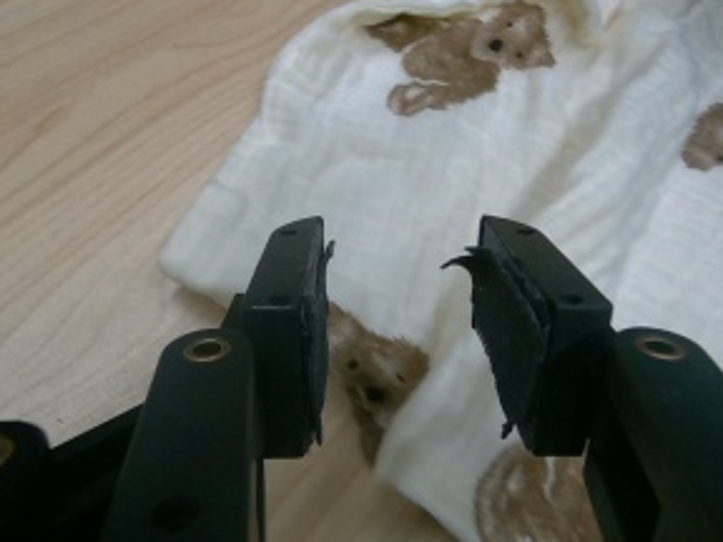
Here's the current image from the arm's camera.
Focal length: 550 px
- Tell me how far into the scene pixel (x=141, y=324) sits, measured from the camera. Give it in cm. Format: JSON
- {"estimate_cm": 14.9}
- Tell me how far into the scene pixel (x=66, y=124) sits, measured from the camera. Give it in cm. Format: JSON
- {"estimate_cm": 17.4}
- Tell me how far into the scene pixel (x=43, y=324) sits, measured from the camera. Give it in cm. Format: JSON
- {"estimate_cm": 14.6}
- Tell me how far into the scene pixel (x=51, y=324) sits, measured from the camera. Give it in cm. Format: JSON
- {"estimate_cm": 14.6}
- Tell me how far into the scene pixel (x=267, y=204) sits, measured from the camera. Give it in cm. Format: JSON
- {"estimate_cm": 16.5}
